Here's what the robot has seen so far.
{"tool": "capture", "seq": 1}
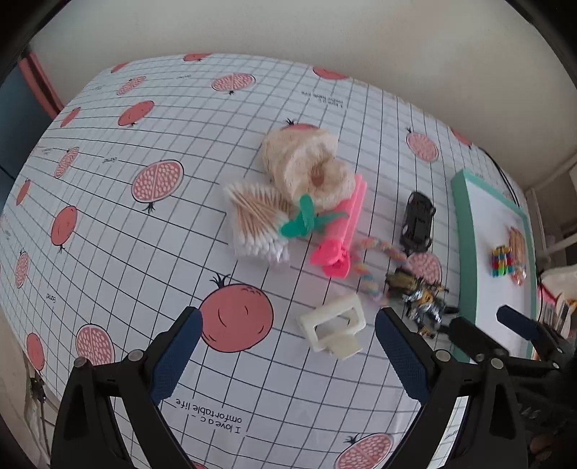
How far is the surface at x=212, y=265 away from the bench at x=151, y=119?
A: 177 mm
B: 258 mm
B: 258 mm
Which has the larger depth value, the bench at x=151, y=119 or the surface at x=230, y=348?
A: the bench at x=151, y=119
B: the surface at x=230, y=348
A: the bench at x=151, y=119
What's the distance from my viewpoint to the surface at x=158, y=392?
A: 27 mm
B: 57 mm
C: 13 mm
B: 57 mm
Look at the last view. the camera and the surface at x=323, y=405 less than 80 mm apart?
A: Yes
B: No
B: No
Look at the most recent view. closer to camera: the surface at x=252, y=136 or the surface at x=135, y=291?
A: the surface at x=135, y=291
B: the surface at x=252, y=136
A: the surface at x=135, y=291
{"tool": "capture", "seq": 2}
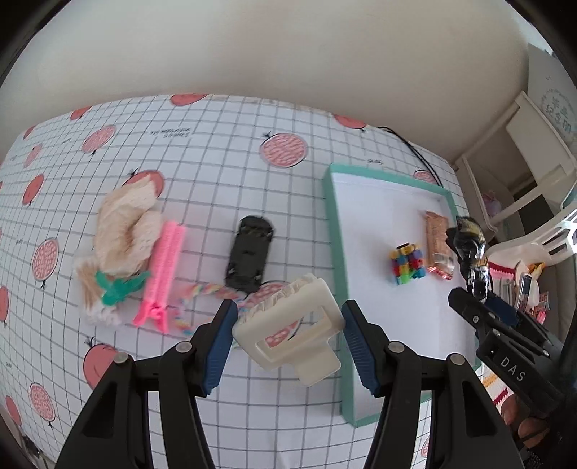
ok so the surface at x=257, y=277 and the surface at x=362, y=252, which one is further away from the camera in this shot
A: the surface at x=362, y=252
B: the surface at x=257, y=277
A: the surface at x=362, y=252
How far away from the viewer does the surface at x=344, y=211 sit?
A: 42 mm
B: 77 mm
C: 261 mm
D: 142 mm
C: 261 mm
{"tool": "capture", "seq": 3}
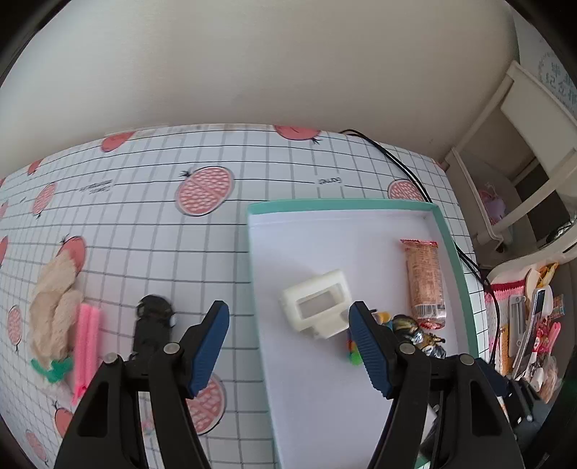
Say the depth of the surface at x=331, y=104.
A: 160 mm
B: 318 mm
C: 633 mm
B: 318 mm
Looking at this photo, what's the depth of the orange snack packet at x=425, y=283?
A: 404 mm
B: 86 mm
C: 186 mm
C: 186 mm
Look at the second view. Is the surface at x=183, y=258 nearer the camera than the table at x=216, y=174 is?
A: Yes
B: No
A: Yes
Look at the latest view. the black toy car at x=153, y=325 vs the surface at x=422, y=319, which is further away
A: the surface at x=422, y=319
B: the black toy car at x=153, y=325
A: the surface at x=422, y=319
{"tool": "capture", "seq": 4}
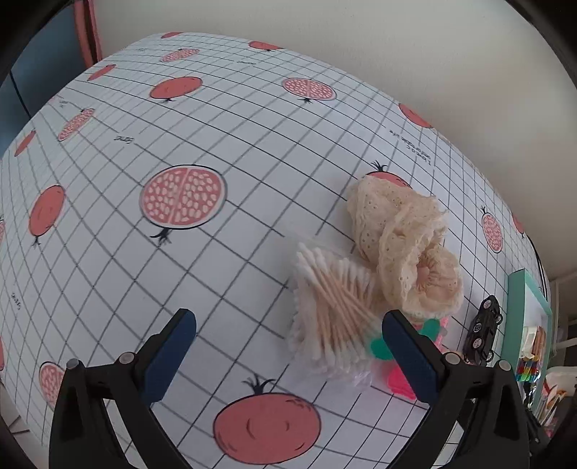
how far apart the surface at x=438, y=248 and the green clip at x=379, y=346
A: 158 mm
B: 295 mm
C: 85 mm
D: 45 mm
C: 85 mm
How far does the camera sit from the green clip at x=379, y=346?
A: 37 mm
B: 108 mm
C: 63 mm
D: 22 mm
B: 108 mm
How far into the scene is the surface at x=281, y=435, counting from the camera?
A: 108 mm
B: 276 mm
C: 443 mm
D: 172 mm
A: 108 mm
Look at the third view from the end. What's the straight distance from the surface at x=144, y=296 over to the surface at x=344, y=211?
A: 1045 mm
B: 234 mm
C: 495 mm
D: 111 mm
B: 234 mm
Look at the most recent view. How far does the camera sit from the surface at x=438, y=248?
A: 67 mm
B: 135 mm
B: 135 mm
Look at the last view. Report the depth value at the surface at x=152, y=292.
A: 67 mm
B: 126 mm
B: 126 mm
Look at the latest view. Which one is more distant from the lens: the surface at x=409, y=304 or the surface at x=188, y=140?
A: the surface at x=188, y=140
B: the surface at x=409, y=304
A: the surface at x=188, y=140
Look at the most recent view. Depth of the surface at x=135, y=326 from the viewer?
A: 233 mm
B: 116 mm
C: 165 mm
B: 116 mm
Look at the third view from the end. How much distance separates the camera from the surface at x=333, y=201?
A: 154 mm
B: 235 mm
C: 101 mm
B: 235 mm
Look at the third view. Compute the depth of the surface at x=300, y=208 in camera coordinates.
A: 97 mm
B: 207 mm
B: 207 mm
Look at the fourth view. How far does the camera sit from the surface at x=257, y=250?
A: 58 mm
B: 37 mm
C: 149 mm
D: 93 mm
C: 149 mm
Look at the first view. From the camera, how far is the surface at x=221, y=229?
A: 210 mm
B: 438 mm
A: 210 mm
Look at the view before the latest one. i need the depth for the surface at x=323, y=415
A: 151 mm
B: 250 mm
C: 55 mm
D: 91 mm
A: 151 mm
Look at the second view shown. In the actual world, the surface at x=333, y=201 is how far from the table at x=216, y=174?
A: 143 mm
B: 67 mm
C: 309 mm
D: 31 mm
A: 143 mm
